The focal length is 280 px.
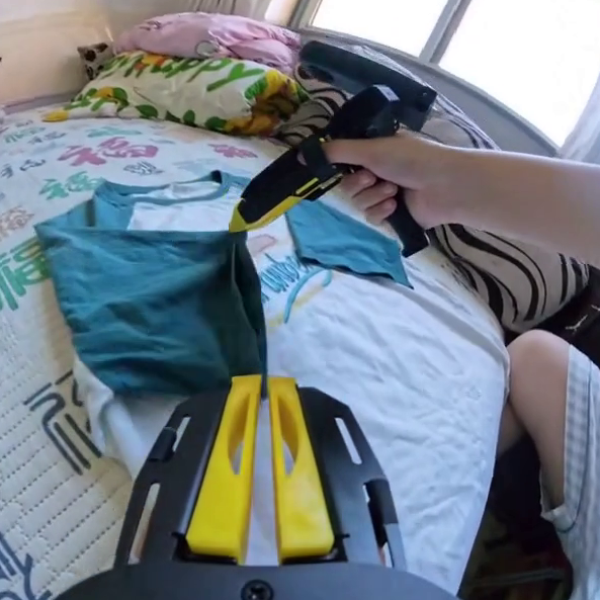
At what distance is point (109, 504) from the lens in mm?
130

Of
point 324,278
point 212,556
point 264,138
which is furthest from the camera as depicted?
point 264,138

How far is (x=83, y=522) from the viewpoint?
112 millimetres

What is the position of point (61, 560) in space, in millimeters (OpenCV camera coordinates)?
(-155, 159, 86)

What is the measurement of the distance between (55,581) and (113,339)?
0.651 ft

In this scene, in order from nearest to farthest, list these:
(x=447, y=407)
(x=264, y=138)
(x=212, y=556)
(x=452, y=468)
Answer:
(x=212, y=556) < (x=452, y=468) < (x=447, y=407) < (x=264, y=138)

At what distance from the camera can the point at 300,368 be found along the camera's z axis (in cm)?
28.3

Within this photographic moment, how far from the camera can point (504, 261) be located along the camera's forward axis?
65.9 cm

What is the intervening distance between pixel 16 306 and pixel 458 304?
2.364 feet

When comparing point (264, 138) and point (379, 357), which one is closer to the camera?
point (379, 357)

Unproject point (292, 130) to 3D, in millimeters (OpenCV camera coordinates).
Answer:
(-12, -744, 1158)

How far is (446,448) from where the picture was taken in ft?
0.916

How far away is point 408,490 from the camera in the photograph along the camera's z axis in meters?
0.226

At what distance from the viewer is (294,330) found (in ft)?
1.052

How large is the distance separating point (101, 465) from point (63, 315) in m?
0.158

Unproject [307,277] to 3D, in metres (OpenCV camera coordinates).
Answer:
(0.010, -0.032, 0.406)

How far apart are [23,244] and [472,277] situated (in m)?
0.969

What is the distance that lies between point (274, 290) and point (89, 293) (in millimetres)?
213

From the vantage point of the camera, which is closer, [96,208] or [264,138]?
[96,208]

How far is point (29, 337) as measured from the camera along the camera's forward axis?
191 millimetres

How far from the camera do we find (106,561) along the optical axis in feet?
0.330

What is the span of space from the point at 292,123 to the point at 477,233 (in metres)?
0.886
